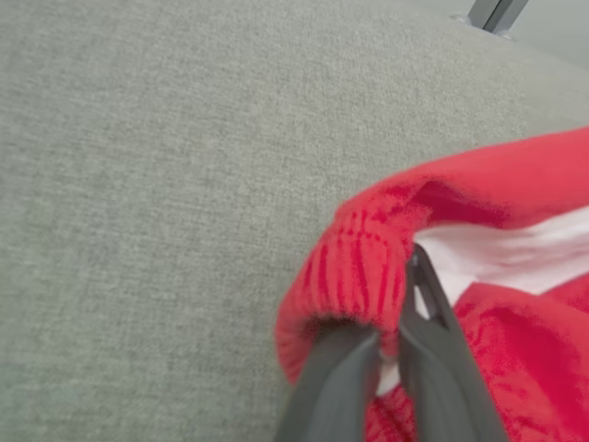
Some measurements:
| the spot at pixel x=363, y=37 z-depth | 24.7 cm |
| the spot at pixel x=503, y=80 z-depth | 25.8 cm |
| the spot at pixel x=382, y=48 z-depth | 24.4 cm |
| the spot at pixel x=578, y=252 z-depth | 13.9 cm |
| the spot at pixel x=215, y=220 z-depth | 15.4 cm |
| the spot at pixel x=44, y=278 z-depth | 13.5 cm |
